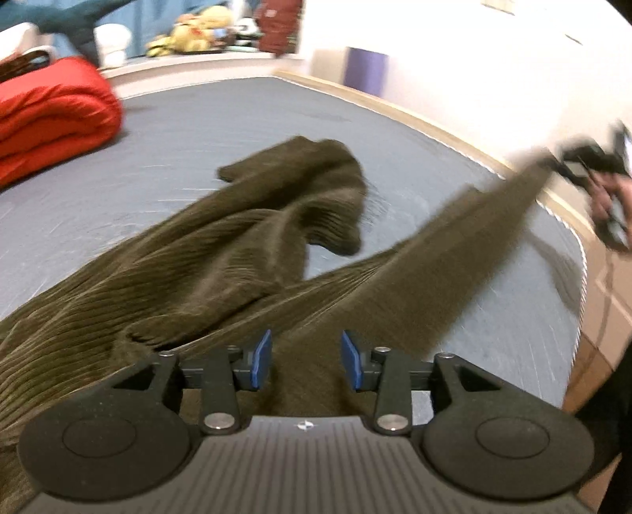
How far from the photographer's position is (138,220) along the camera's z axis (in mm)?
371

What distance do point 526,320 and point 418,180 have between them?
0.361 metres

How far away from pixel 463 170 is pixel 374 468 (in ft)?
2.633

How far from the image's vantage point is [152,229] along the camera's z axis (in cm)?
32.1

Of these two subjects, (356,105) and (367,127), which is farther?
(356,105)

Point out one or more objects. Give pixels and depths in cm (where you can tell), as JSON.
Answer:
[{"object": "folded red blanket", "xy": [55, 119]}, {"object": "corduroy pants", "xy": [253, 253], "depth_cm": 32.8}, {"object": "grey mattress", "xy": [198, 119], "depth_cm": 71.5}]

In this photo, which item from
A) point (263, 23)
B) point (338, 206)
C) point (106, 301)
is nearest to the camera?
point (106, 301)

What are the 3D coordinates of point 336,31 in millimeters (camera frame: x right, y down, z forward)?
(161, -1329, 1292)

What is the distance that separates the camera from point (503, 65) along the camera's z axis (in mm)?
806

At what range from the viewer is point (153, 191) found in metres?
0.428

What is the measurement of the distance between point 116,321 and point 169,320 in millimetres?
56

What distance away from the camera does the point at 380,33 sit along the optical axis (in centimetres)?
113.7

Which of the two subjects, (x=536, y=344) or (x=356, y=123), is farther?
(x=356, y=123)

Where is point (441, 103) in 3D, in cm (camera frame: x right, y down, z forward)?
(61.6, -74.2, 111.7)

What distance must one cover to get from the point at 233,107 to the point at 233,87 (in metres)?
0.336

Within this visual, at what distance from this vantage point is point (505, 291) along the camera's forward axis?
346mm

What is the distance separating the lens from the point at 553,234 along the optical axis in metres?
0.522

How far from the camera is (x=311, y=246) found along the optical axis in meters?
0.363
